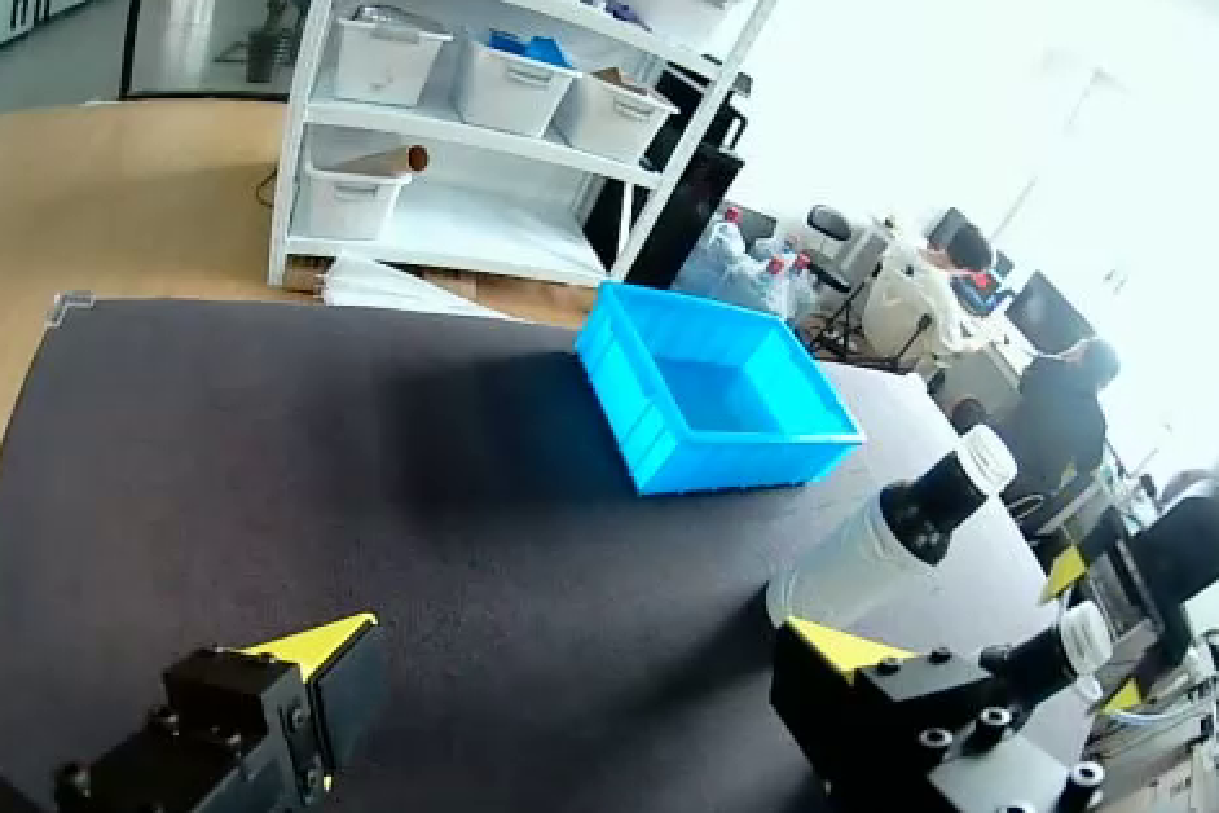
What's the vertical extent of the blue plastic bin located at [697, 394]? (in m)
It's 0.074 metres tall.
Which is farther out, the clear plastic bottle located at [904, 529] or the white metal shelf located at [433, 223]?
Farther: the white metal shelf
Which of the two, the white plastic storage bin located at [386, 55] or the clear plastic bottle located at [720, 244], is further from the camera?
The clear plastic bottle is the farther one.
